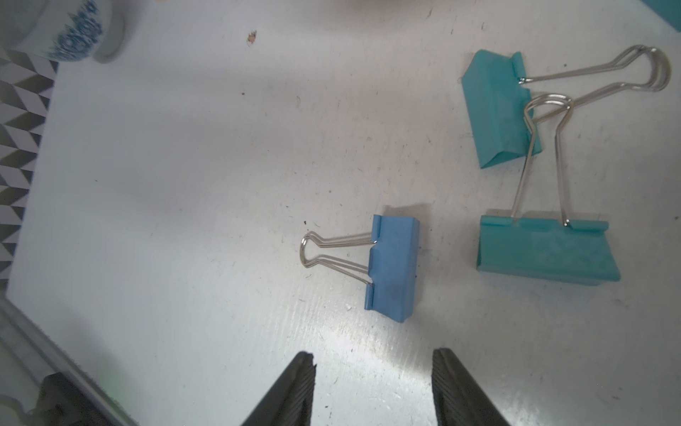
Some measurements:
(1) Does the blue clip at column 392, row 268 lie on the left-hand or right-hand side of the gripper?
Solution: right
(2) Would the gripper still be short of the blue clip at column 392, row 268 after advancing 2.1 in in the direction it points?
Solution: nope
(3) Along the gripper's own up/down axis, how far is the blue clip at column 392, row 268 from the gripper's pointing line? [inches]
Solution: 0.5 in up
